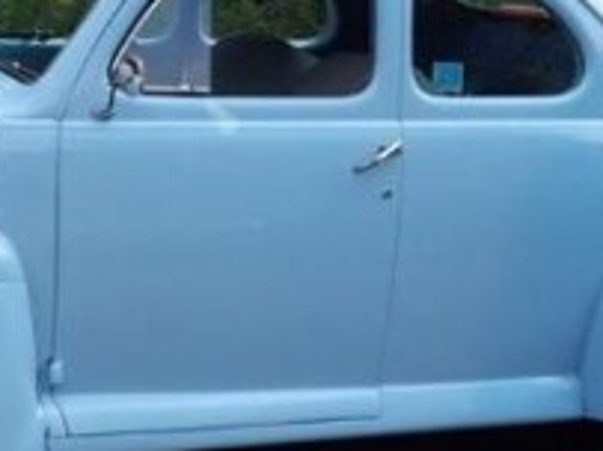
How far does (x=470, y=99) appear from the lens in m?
5.20

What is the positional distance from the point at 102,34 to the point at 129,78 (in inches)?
5.7

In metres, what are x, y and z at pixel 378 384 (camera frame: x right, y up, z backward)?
(0.23, -0.48, -5.21)

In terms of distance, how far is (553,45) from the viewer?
538 centimetres

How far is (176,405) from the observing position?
492 centimetres

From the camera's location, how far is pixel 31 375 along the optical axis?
4.67 m

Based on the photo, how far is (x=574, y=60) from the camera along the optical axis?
5367 mm

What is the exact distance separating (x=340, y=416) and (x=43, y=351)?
3.11 feet

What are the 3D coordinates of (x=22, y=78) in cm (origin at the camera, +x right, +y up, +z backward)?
(-81, 43, -494)

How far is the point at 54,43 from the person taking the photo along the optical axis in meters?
5.05

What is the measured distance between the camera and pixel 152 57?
4.93 metres

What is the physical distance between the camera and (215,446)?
4.98m

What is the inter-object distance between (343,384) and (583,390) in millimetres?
803

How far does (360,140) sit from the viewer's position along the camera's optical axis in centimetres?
500

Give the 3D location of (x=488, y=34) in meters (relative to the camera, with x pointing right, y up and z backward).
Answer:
(0.58, 0.59, -5.44)

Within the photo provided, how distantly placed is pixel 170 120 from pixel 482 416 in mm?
1370
